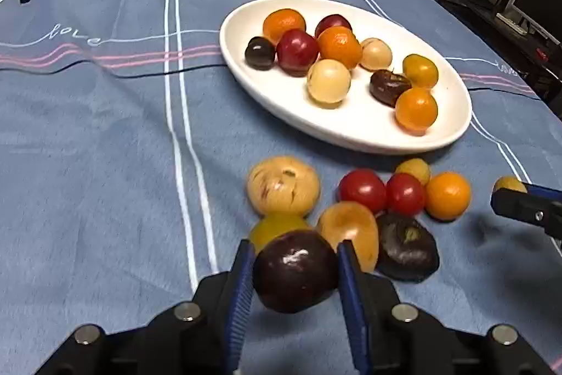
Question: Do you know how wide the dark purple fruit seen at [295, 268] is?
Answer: Approximately 0.030 m.

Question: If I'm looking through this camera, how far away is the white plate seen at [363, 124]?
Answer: The white plate seen at [363, 124] sits about 0.280 m away.

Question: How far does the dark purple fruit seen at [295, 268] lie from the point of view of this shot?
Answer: About 0.106 m from the camera.

